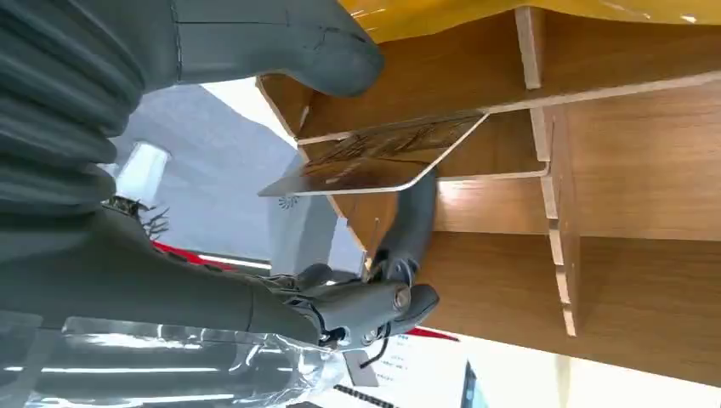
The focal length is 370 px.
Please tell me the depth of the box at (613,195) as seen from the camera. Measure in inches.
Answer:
6.4 inches
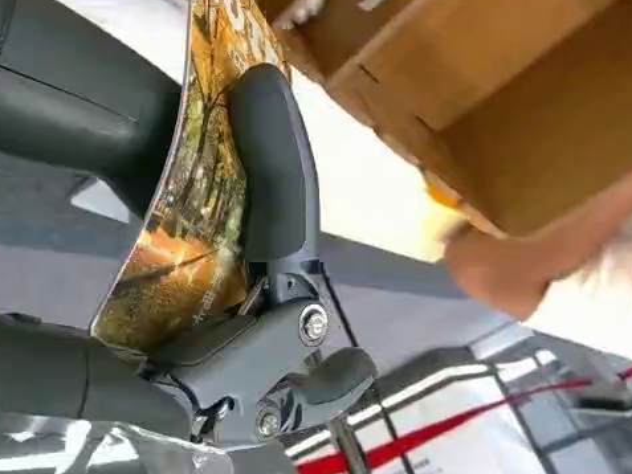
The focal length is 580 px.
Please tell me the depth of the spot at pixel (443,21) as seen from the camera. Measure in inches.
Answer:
8.6 inches
